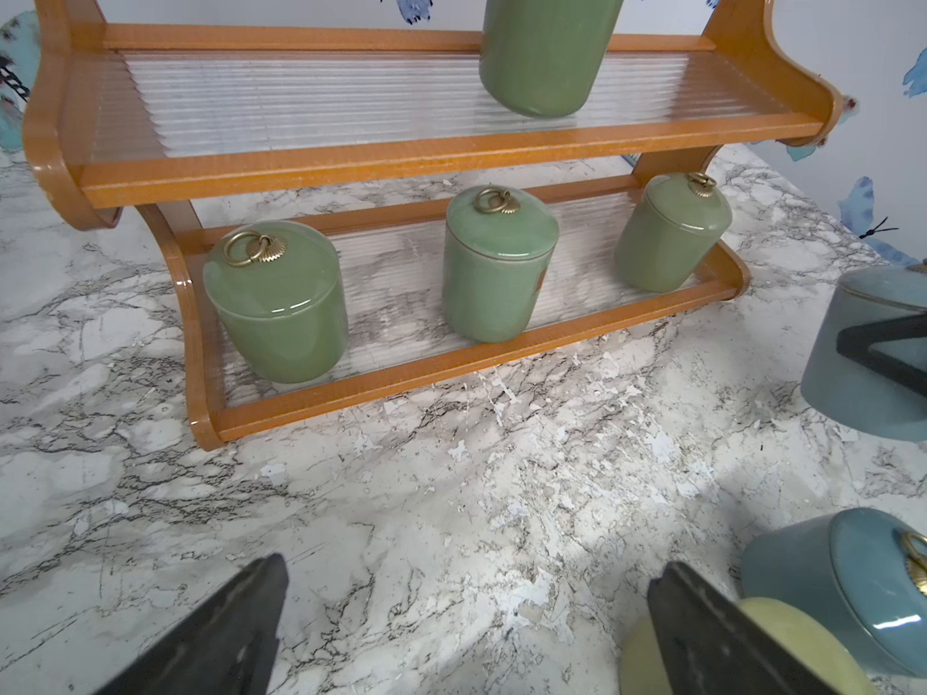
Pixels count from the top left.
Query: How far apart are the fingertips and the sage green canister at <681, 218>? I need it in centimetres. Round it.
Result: The sage green canister at <681, 218> is 32 centimetres away.
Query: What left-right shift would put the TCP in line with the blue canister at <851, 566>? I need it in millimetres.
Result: 203 millimetres right, roughly.
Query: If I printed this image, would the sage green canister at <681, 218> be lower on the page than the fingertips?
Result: No.
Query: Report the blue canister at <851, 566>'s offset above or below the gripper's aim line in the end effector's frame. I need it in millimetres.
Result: The up/down offset of the blue canister at <851, 566> from the tool axis, in the tool frame, is 98 millimetres down.
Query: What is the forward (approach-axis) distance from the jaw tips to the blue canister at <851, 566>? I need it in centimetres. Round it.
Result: Still 7 centimetres.
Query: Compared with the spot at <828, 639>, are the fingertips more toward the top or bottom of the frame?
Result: The fingertips are nearer the top of the frame than the spot at <828, 639>.
